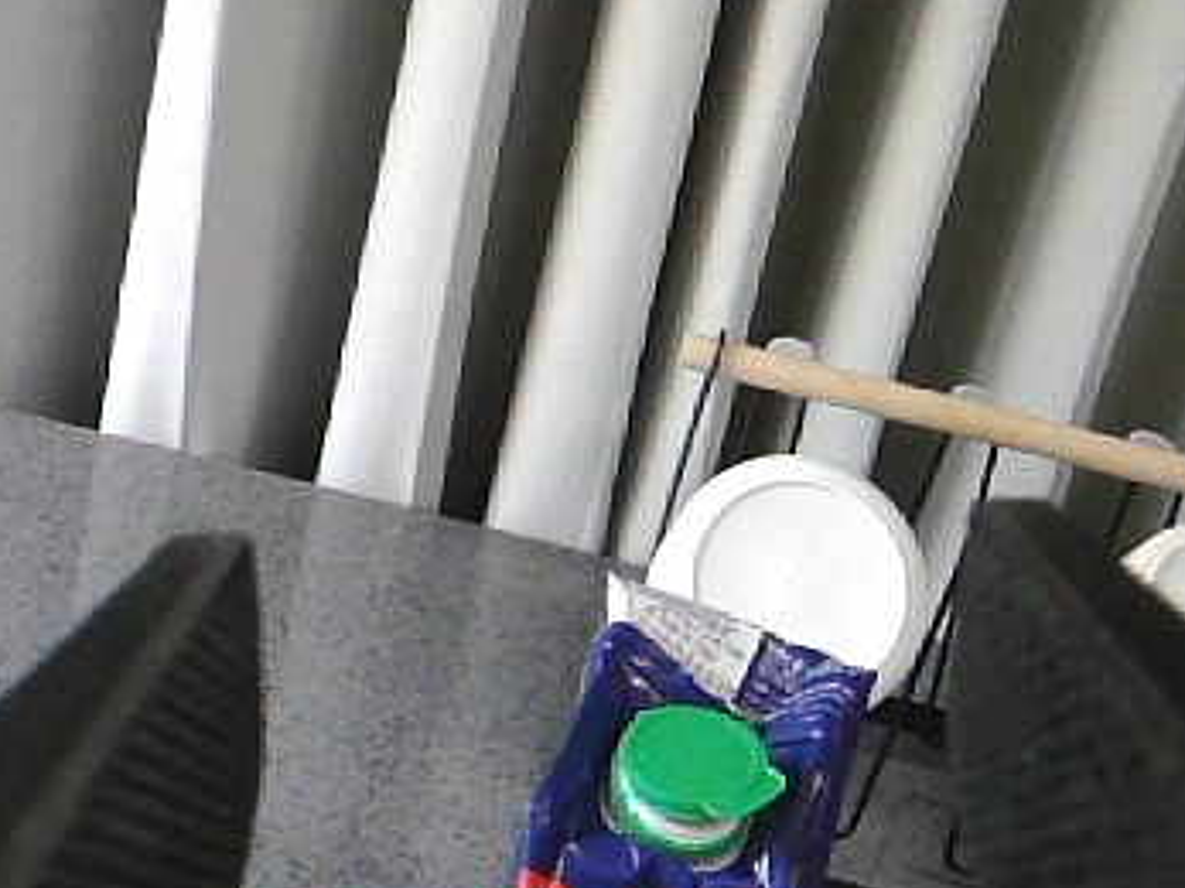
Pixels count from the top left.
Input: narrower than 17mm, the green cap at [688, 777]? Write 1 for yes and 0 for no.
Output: 0
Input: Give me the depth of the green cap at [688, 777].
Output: Somewhere near 13.4in.
